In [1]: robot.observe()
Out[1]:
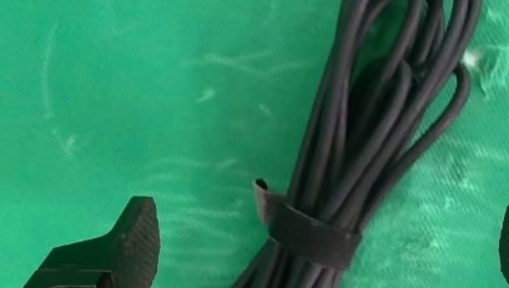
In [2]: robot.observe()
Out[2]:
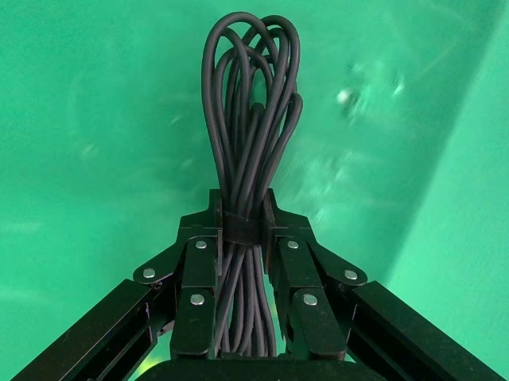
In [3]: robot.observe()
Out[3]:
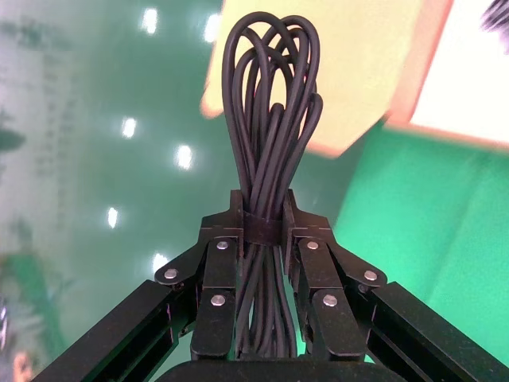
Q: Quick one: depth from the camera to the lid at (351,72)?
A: 33.9 centimeters
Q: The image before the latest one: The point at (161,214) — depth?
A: 17.2 centimeters
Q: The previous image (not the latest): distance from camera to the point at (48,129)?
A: 15.9 centimeters
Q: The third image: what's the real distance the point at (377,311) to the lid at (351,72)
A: 28.6 centimeters
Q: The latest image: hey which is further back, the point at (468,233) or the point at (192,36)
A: The point at (192,36)
